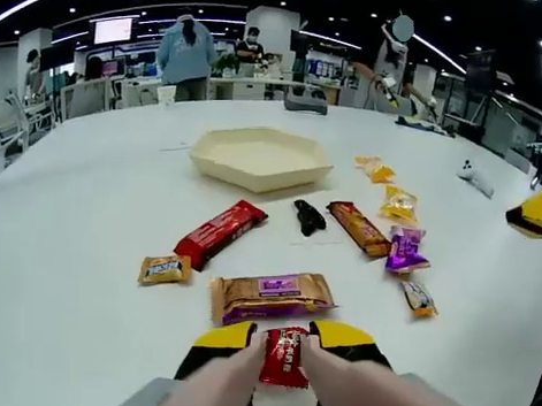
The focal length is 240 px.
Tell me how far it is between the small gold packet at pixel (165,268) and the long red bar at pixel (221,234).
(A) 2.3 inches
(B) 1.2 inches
A
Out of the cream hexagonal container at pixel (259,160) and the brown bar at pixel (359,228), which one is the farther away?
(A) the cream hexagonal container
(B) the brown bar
A
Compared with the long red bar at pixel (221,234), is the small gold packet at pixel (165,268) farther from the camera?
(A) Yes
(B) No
B
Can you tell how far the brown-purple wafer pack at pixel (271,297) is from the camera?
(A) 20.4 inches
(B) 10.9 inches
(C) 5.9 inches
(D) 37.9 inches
C
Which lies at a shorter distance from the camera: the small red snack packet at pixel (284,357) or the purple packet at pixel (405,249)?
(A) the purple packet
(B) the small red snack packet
B
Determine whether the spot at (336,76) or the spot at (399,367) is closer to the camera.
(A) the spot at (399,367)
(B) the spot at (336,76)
A
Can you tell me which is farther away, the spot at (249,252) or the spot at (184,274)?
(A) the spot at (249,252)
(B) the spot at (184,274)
A
